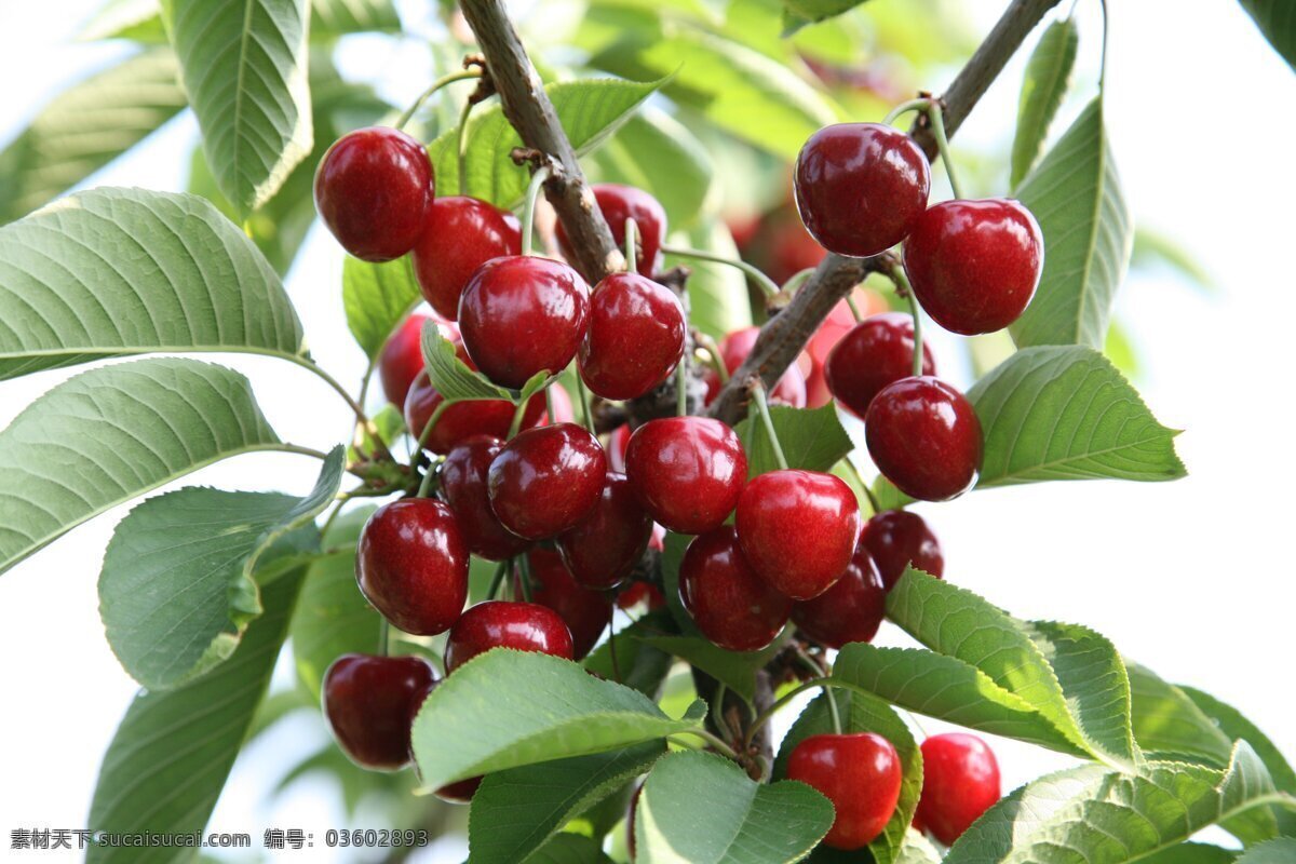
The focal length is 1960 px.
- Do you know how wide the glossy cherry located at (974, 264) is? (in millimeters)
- 25 millimeters
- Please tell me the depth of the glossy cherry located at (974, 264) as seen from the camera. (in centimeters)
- About 35.0 centimeters from the camera.
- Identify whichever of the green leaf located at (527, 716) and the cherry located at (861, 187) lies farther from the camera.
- The cherry, I'd say.
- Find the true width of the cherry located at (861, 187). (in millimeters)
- About 24 millimeters, judging by the image.
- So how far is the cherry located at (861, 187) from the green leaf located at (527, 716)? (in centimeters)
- I get 11.3 centimeters.
